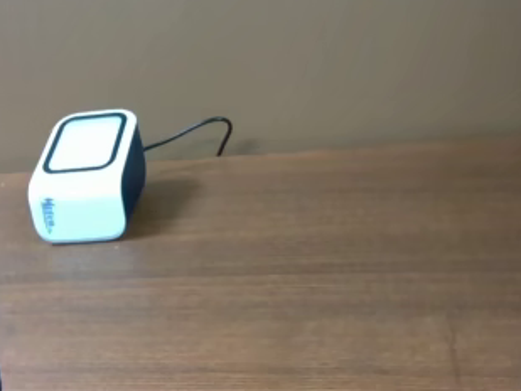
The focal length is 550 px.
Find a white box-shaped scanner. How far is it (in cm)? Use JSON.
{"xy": [86, 184], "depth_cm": 48.8}
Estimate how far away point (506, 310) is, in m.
0.360
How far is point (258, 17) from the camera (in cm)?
59.3
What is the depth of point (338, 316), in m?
0.376
